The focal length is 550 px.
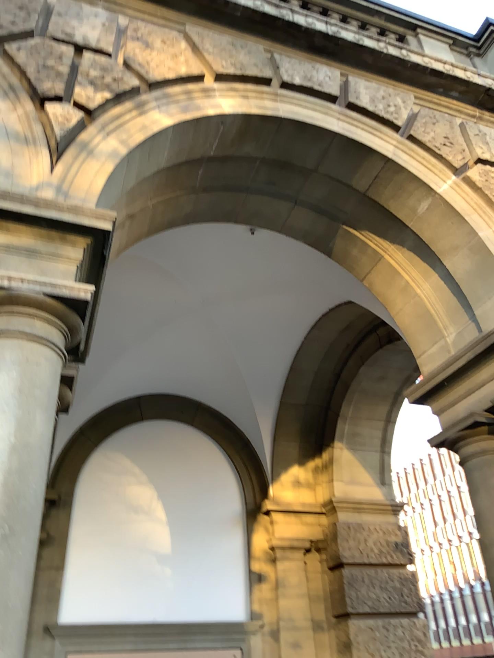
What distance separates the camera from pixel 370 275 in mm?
4398

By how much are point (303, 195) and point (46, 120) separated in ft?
6.75

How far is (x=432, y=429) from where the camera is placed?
12.5ft

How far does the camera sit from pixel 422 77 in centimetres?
425

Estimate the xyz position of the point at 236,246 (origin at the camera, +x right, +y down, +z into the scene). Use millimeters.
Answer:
(-79, -652, 4711)

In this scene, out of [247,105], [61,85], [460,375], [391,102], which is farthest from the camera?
[391,102]

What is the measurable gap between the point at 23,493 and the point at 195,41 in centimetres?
297

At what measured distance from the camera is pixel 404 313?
427 cm

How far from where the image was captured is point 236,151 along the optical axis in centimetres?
373

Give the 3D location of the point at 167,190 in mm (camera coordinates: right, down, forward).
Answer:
(-542, -911, 3766)

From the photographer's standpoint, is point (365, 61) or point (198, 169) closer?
point (198, 169)

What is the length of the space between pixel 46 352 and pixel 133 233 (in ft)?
6.36

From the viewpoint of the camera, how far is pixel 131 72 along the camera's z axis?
3176 mm

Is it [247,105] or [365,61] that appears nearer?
[247,105]

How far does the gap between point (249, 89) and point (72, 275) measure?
1.89m

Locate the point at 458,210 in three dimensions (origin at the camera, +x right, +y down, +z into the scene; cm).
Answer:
(143, -76, 369)

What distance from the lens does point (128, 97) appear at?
3.07 metres

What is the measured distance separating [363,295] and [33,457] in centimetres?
335

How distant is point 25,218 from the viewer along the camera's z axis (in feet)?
7.74

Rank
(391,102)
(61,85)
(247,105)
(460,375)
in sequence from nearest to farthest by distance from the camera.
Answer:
(61,85)
(247,105)
(460,375)
(391,102)

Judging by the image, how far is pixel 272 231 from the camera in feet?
14.9

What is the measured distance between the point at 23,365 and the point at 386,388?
2.91 meters
